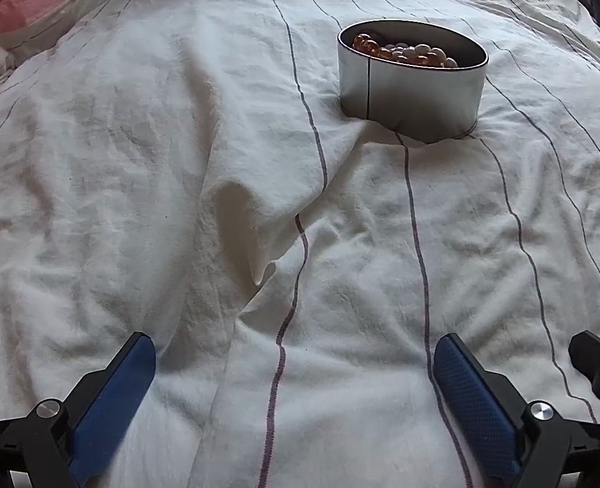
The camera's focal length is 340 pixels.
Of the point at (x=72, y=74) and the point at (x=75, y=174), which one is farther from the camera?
The point at (x=72, y=74)
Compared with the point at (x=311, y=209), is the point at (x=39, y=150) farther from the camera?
Yes
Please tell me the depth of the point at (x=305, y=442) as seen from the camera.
Roughly 0.081 m
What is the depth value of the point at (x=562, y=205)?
Roughly 0.151 m
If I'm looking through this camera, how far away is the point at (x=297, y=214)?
Roughly 0.133 m
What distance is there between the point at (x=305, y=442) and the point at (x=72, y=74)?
Roughly 0.303 m
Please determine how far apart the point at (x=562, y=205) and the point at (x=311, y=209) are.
Roughly 0.143 m
